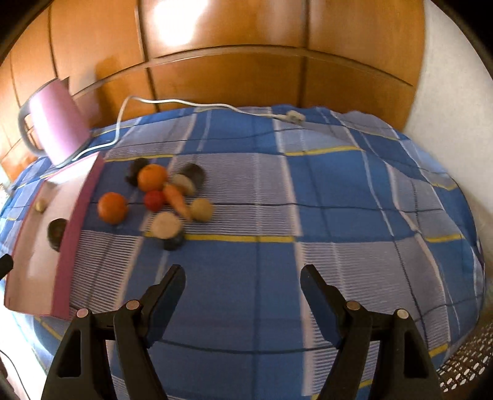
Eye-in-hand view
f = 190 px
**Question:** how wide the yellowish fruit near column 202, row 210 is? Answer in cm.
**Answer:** Maybe 2.7 cm.

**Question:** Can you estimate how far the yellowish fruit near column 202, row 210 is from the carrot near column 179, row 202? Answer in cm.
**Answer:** Best guess: 3.5 cm.

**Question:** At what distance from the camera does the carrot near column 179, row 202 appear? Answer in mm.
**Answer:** 206 mm or so.

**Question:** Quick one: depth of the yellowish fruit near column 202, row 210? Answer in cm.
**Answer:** Depth: 19.2 cm.

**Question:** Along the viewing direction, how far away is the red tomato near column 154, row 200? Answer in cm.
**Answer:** 20.4 cm.

